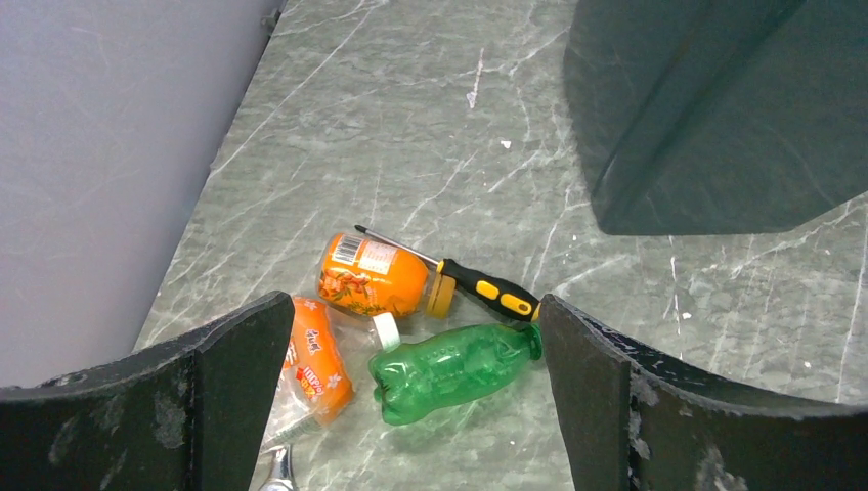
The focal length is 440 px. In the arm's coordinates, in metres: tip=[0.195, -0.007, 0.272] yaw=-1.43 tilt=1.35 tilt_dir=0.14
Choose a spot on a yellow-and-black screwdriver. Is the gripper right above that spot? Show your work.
Yellow-and-black screwdriver: pixel (508, 299)
Going straight down, the gripper lands at: (414, 391)
Offset right in the picture ≈ 0.082 m
Offset up in the picture ≈ 0.086 m
Picture right, in the arm's axes = (cos(yaw), sin(yaw)) = (cos(-1.43), sin(-1.43)) = (0.140, -0.990)
Picture up, in the arm's axes = (-sin(yaw), cos(yaw)) = (0.990, 0.140)
Move = offset right * picture right + offset up * picture up = 0.082 * (0.140, -0.990) + 0.086 * (0.990, 0.140) = (0.097, -0.069) m
Goal = tip + move = (0.195, -0.007) + (0.097, -0.069) = (0.292, -0.076) m
Distance to move = sqrt(0.097^2 + (-0.069)^2) = 0.119 m
Lined up (within 0.02 m)? 0.119 >= 0.02, so no
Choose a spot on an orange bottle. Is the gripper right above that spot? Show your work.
Orange bottle: pixel (378, 280)
Going straight down, the gripper lands at: (414, 391)
Offset right in the picture ≈ -0.034 m
Offset up in the picture ≈ 0.091 m
Picture right, in the arm's axes = (cos(yaw), sin(yaw)) = (cos(-1.43), sin(-1.43)) = (0.140, -0.990)
Picture up, in the arm's axes = (-sin(yaw), cos(yaw)) = (0.990, 0.140)
Move = offset right * picture right + offset up * picture up = -0.034 * (0.140, -0.990) + 0.091 * (0.990, 0.140) = (0.085, 0.046) m
Goal = tip + move = (0.195, -0.007) + (0.085, 0.046) = (0.280, 0.039) m
Distance to move = sqrt(0.085^2 + 0.046^2) = 0.097 m
Lined up (within 0.02 m)? 0.097 >= 0.02, so no
